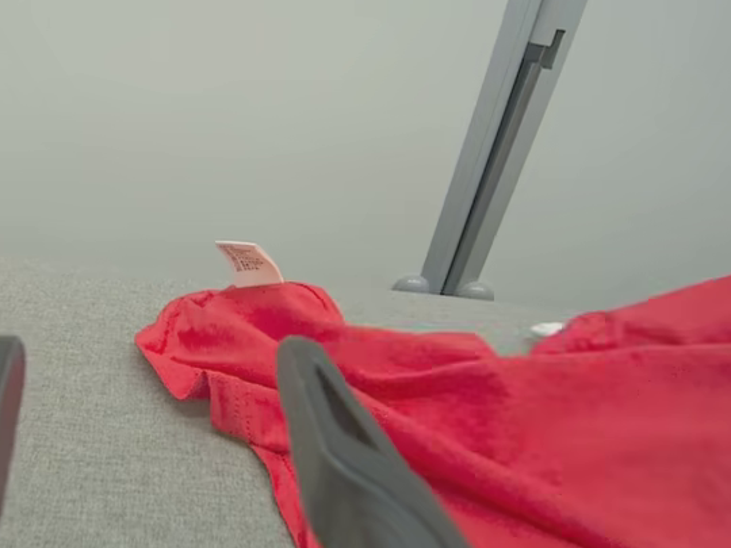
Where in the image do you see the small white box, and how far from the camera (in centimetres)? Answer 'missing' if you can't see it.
missing

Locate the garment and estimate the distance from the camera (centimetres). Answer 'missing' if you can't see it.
(x=726, y=495), 27.7 centimetres

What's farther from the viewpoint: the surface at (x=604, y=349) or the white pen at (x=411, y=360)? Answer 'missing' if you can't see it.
missing

